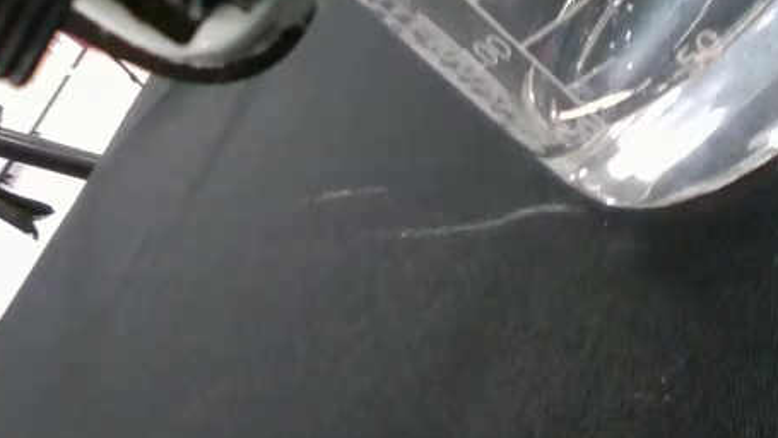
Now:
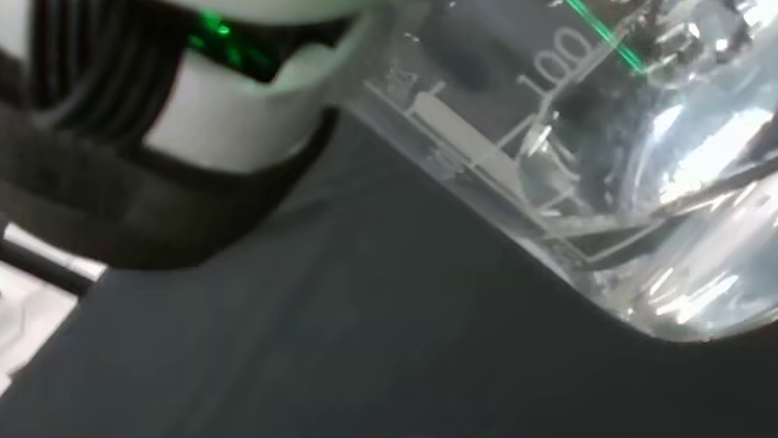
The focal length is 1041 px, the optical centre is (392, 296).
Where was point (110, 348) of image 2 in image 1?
[96, 216]
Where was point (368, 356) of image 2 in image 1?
[297, 127]
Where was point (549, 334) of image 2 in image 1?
hidden
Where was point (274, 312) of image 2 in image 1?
[225, 120]
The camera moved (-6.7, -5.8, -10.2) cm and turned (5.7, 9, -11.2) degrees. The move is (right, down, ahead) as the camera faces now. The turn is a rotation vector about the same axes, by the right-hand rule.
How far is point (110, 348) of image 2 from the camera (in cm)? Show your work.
Same point in image 1: (96, 216)
Lens distortion: small
Without the rotation = (96, 216) rotated by (-5.7, -9, 11.2) degrees = (-75, 242)
Parallax in x = -75 − 110 = -185 px
Pixels from centre = -75 − 392 = -467 px
Depth = (focal length × move right − pixels from centre × move ahead) / parallax = (1041 × (-6.7) − (-467) × (-10.2)) / (-185) = (-6974.7 − 4763.4) / (-185) = -11738.1 / (-185) = 63.4 cm
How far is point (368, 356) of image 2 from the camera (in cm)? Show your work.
Same point in image 1: (297, 127)
Lens distortion: small
Without the rotation = (297, 127) rotated by (-5.7, -9, 11.2) degrees = (157, 197)
Parallax in x = 157 − 368 = -211 px
Pixels from centre = 157 − 392 = -235 px
Depth = (focal length × move right − pixels from centre × move ahead) / parallax = (1041 × (-6.7) − (-235) × (-10.2)) / (-211) = (-6974.7 − 2397) / (-211) = -9371.7 / (-211) = 44.4 cm
